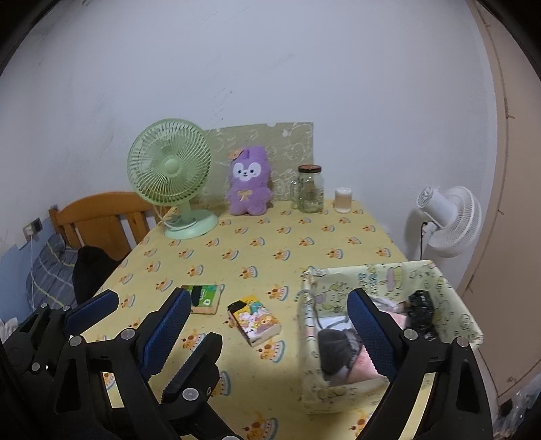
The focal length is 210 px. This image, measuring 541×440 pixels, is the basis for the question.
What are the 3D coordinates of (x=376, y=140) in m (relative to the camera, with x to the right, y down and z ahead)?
(0.391, -0.336, 0.634)

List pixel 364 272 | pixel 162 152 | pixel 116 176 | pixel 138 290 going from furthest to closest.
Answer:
pixel 116 176, pixel 162 152, pixel 138 290, pixel 364 272

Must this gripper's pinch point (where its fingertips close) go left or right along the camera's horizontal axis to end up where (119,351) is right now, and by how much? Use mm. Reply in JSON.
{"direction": "left", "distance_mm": 58}

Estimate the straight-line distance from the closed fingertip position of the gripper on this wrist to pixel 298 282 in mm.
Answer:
260

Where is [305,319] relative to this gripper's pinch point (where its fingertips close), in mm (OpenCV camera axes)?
(34, 46, 59)

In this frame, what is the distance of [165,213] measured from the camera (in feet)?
2.48

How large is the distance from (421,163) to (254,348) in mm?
875

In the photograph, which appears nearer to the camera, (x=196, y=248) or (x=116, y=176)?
(x=196, y=248)

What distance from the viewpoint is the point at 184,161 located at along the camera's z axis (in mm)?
441

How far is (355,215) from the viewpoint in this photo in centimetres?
61.2

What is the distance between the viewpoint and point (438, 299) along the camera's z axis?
0.20m

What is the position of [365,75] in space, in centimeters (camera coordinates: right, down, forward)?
(33.9, -55.3, 51.9)

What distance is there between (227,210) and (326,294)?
20.80 inches

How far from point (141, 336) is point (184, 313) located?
3.4 centimetres

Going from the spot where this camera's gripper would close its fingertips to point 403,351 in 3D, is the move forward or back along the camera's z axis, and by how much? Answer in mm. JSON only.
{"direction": "back", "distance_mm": 70}

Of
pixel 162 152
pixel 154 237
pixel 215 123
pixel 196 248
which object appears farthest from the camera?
pixel 215 123

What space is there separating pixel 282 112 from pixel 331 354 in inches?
26.61

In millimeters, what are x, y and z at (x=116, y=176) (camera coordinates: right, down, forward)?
(-665, -249, 705)

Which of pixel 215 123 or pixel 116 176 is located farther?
pixel 116 176

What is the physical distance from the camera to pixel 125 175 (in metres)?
0.70

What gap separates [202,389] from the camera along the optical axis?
0.231ft

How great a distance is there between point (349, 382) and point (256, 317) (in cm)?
15.8

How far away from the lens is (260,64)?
527mm

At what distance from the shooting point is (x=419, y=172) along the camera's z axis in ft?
2.21

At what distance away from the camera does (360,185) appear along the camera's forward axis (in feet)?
2.36

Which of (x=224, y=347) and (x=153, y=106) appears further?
(x=153, y=106)

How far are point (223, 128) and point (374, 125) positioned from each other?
535 millimetres
